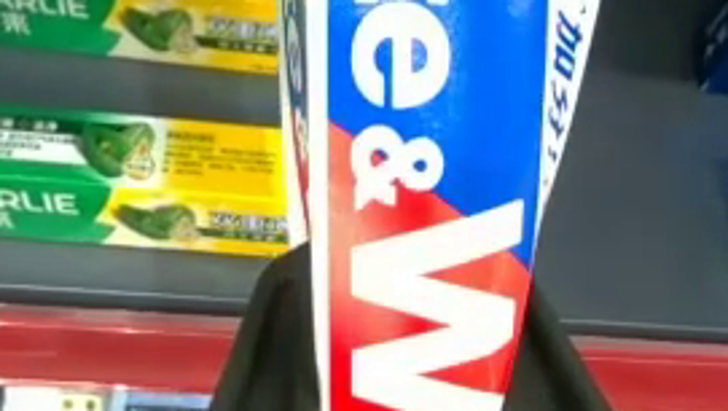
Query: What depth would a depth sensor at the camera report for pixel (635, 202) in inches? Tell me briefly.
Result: Somewhere near 16.4 in.
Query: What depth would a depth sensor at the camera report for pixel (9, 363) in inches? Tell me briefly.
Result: Somewhere near 14.0 in.
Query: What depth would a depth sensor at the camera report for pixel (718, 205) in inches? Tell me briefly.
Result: Somewhere near 16.7 in.
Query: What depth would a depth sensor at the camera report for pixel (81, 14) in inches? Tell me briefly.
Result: Somewhere near 15.3 in.
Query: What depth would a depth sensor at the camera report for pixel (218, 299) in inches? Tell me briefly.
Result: Somewhere near 14.0 in.
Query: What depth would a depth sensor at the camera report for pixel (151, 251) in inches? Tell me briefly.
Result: Somewhere near 14.3 in.
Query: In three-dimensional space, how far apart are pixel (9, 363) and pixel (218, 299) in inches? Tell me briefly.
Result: ~3.7 in
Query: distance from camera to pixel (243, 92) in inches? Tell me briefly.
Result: 16.1 in.
